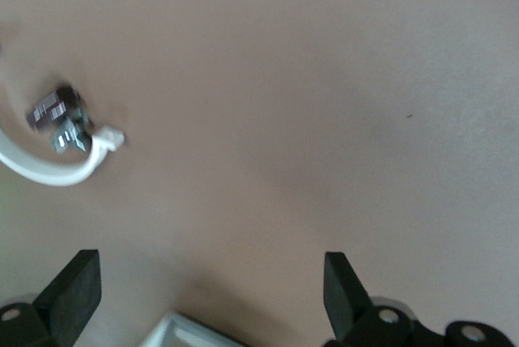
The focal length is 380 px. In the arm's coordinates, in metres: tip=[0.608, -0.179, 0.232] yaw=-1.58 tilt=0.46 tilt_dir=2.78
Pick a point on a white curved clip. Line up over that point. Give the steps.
White curved clip: at (43, 172)
Spot straight below the gripper: (265, 72)
Error right in the image ≈ -0.273 m
Error up in the image ≈ -0.142 m
Image right, in the arm's axes = (cos(yaw), sin(yaw)) = (cos(-1.58), sin(-1.58)) = (-0.009, -1.000)
Image up, in the arm's axes = (-sin(yaw), cos(yaw)) = (1.000, -0.009)
Move = error right × image right + error up × image up = -0.273 × (-0.009, -1.000) + (-0.142) × (1.000, -0.009) = (-0.140, 0.274) m
Goal = tip + move = (0.608, -0.179) + (-0.140, 0.274) = (0.468, 0.095) m
Length of the move = √((-0.140)² + 0.274²) = 0.308 m
Lined up already (within 0.02 m)? 0.308 ≥ 0.02, so no
